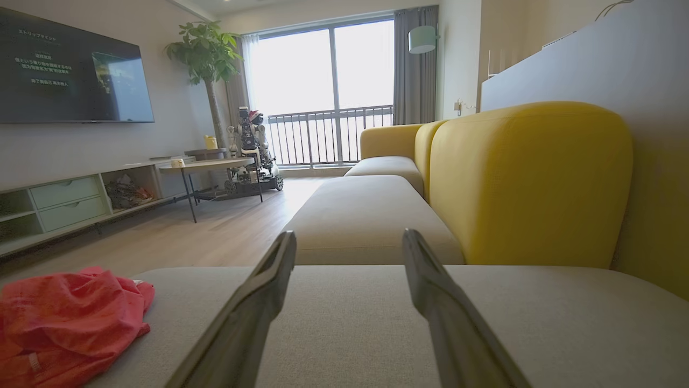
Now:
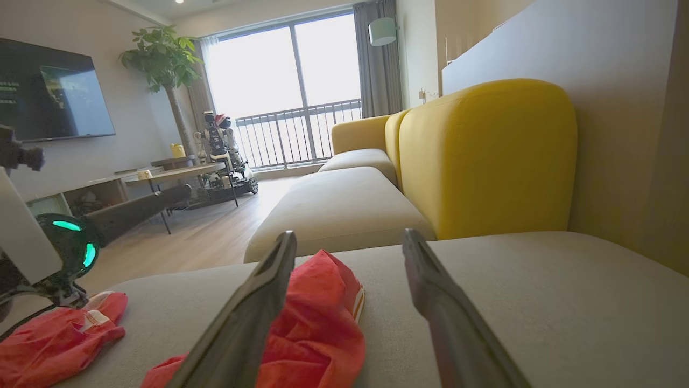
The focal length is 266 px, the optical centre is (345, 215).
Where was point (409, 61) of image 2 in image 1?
[447, 71]
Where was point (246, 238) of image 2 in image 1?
[267, 235]
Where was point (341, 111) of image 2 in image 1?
[372, 116]
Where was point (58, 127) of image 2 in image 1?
[103, 111]
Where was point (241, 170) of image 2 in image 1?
[268, 166]
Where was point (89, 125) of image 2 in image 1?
[131, 111]
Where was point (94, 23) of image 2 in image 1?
[144, 15]
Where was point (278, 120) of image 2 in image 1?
[308, 121]
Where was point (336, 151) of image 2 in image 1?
[363, 155]
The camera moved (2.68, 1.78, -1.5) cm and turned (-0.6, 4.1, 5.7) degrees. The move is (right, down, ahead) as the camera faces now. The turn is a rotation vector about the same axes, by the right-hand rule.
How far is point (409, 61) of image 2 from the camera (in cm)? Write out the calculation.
Match in image 1: (447, 71)
Lens distortion: small
Corrected for the turn = (447, 71) rotated by (0.6, -4.1, -5.7) degrees = (412, 62)
Shift in x = 412 − 409 = 3 px, too small to triangulate
Depth ≈ 275.3 cm
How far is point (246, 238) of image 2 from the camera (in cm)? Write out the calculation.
Match in image 1: (267, 235)
Lens distortion: small
Corrected for the turn = (267, 235) rotated by (0.6, -4.1, -5.7) degrees = (248, 241)
Shift in y = 241 − 238 = 3 px, too small to triangulate
Depth ≈ 181.2 cm
